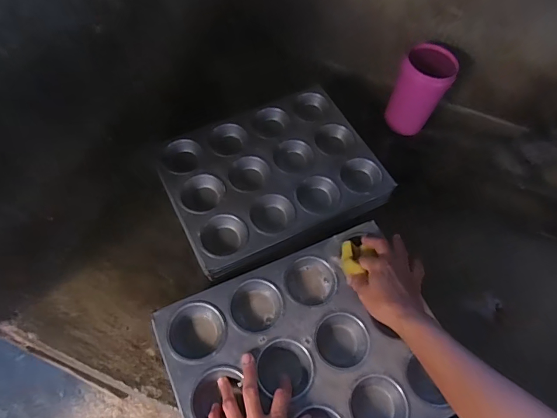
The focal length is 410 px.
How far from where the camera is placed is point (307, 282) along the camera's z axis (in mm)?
569

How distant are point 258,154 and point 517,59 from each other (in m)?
0.475

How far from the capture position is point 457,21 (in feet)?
2.270

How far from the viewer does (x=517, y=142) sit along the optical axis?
782 millimetres

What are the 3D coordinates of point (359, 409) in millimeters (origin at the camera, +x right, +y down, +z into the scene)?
(100, 246, 503)

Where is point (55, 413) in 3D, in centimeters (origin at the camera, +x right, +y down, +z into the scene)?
(-63.2, 57.9, 116.0)

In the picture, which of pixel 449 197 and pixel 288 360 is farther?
pixel 449 197

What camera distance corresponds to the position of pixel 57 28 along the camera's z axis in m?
0.447

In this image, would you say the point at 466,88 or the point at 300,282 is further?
the point at 466,88

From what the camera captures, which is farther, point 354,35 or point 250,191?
point 354,35

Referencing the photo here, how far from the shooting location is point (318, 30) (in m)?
0.805

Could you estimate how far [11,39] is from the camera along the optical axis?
0.402 m

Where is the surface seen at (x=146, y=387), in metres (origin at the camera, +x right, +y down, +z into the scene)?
(-0.169, 0.228, 0.523)

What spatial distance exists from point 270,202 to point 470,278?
392mm

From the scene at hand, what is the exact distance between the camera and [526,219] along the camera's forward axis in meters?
0.748

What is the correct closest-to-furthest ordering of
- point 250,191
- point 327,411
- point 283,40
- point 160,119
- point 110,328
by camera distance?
1. point 327,411
2. point 110,328
3. point 250,191
4. point 160,119
5. point 283,40

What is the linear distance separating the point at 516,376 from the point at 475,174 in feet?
1.157

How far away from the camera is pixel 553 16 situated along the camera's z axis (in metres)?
0.626

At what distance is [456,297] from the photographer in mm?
720

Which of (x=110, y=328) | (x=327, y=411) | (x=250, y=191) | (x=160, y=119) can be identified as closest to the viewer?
(x=327, y=411)

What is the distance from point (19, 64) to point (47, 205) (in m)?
0.191

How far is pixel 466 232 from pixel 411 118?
9.06 inches

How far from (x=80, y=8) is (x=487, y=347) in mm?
773
